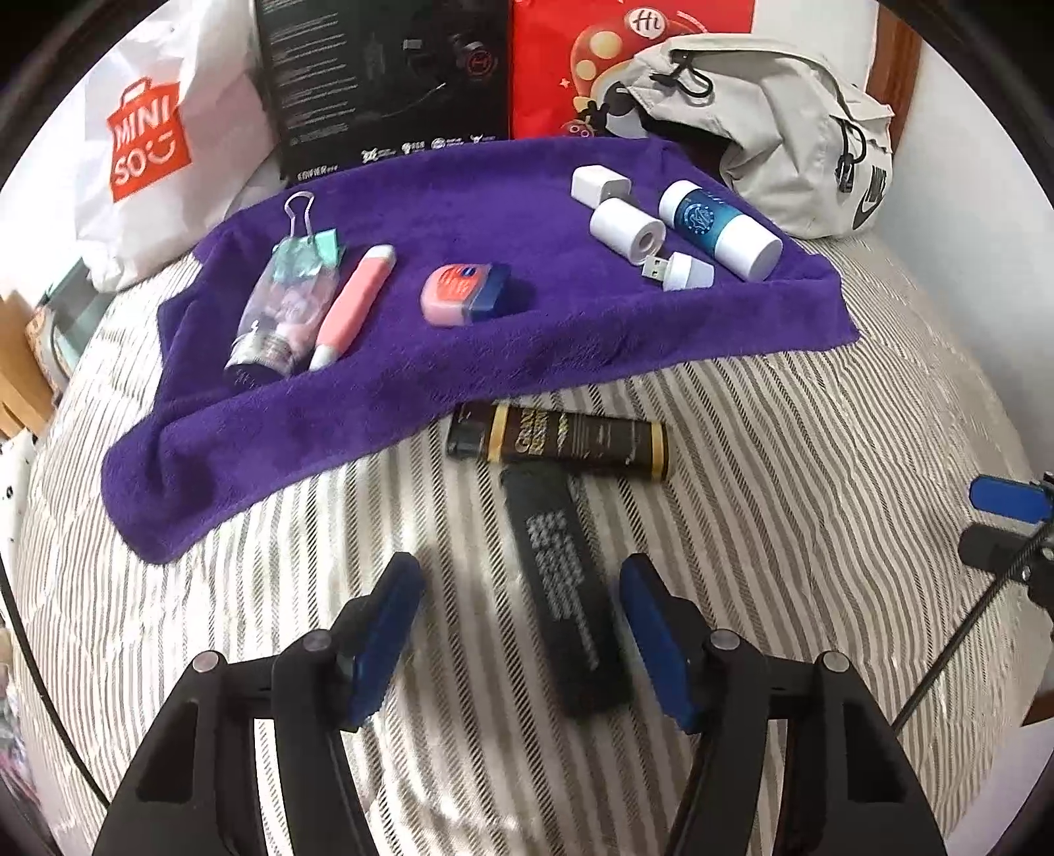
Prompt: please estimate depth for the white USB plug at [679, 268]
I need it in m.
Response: 0.167 metres

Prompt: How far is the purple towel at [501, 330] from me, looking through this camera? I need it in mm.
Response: 125 millimetres

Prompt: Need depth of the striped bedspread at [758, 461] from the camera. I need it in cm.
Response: 14.3 centimetres

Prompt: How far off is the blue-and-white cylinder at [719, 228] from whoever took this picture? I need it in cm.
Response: 18.3 centimetres

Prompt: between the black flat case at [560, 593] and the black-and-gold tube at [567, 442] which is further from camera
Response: the black-and-gold tube

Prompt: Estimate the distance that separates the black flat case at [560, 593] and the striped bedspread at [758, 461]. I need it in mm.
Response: 96 millimetres

